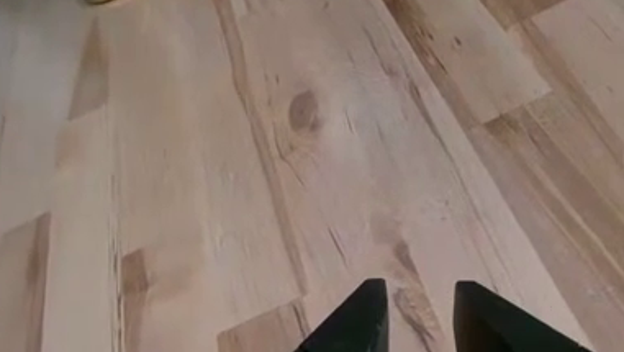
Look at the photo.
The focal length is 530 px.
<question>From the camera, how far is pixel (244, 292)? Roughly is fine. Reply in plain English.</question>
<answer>Roughly 0.24 m from the viewpoint.</answer>
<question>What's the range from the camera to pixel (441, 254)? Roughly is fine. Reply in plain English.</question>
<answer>It's roughly 0.21 m from the lens.</answer>
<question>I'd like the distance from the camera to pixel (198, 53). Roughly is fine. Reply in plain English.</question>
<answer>About 0.36 m from the camera.</answer>
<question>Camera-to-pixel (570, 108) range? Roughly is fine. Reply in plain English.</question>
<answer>0.22 m.</answer>
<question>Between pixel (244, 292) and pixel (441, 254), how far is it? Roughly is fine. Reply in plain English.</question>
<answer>0.09 m</answer>
